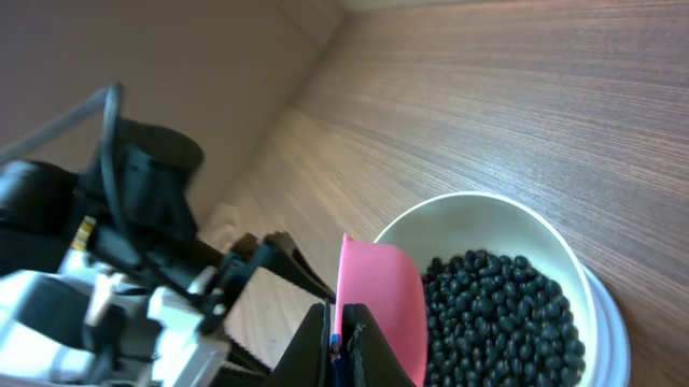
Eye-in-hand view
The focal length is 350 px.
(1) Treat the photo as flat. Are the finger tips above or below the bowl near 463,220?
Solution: below
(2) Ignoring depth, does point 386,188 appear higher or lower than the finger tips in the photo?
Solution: higher
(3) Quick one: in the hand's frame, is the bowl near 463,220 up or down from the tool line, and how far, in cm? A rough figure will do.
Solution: down: 6
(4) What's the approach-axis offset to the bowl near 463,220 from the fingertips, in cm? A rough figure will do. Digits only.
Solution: 16
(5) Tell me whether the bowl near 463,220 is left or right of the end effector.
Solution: right
